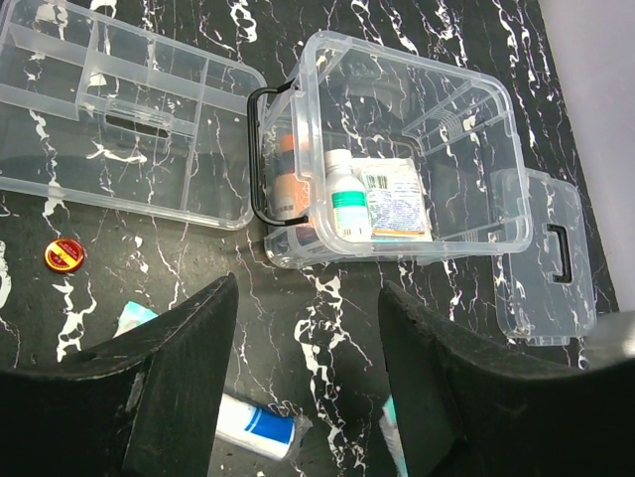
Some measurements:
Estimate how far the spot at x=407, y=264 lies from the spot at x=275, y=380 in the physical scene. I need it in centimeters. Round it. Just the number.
19
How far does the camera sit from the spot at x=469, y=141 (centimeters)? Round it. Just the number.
40
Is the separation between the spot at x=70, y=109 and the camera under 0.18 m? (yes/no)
No.
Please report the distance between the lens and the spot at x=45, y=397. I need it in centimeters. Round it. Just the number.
5
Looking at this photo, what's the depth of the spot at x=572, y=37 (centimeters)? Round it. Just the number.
66
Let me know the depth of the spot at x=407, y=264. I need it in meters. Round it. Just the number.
0.43
